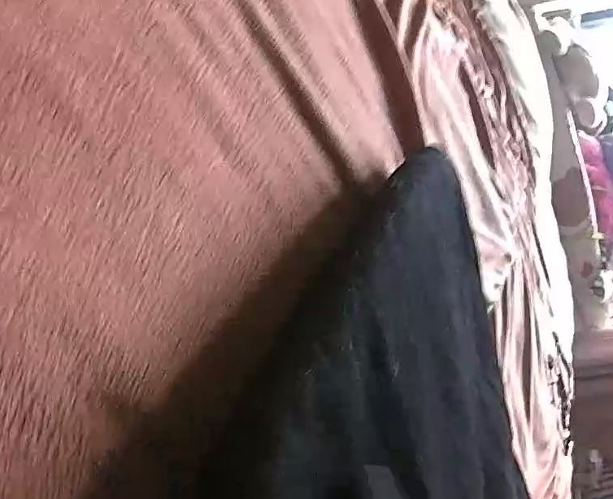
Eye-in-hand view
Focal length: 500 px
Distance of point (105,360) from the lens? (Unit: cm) 10 cm
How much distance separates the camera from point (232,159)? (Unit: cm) 16 cm
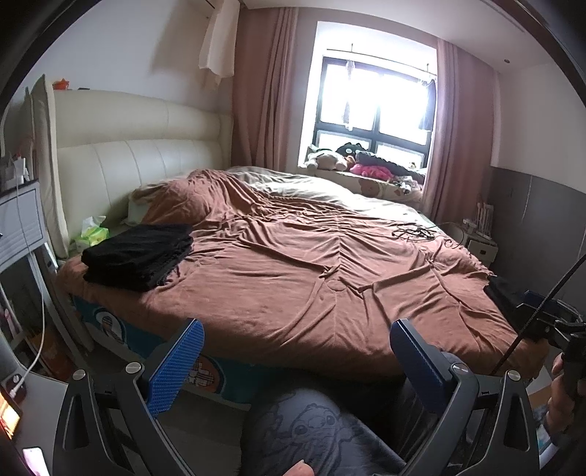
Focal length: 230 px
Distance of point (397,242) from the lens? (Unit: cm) 92 cm
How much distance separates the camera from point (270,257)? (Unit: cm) 70 cm
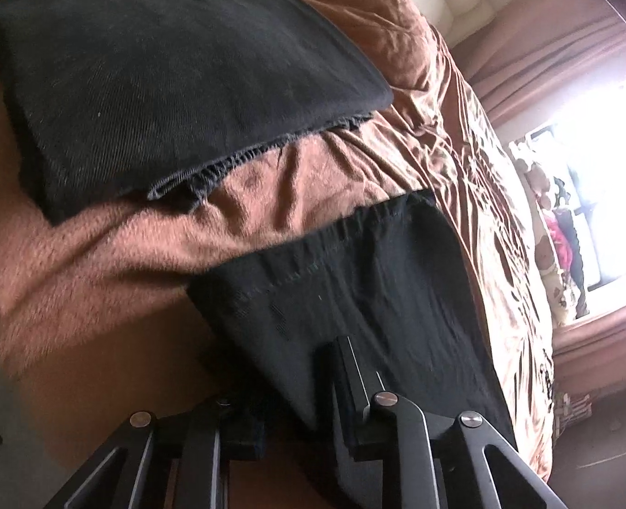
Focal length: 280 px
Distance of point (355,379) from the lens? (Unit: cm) 9 cm
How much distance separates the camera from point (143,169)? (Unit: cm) 7 cm
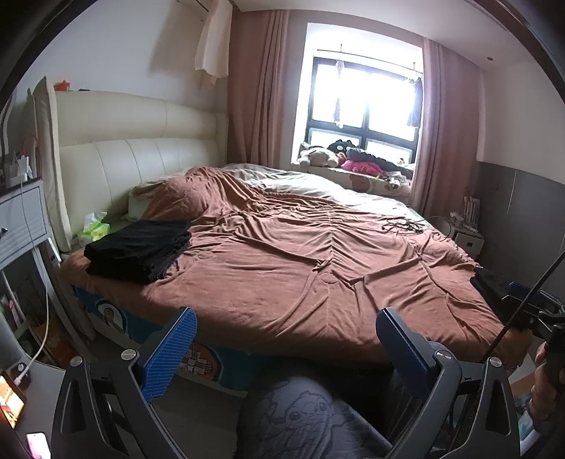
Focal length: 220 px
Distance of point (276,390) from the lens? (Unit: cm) 32 cm
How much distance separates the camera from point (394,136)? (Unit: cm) 236 cm
